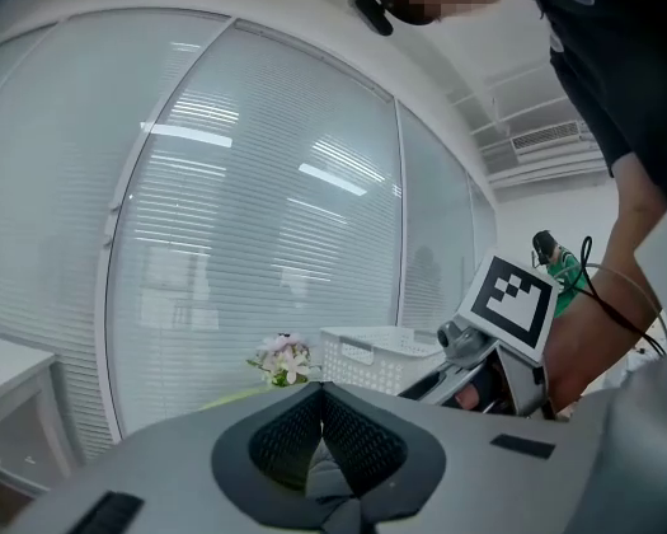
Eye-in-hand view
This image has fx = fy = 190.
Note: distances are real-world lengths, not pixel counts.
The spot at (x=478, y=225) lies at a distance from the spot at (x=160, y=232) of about 2256 mm.
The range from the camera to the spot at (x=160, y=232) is 419 mm.
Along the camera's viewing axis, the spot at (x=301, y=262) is 653 mm out.
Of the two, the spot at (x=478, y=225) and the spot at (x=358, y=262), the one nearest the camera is the spot at (x=358, y=262).
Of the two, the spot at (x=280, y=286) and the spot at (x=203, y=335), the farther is the spot at (x=280, y=286).
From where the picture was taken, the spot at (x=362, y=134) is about 860 mm away.
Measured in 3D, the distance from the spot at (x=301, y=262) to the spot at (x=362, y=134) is 721 mm.
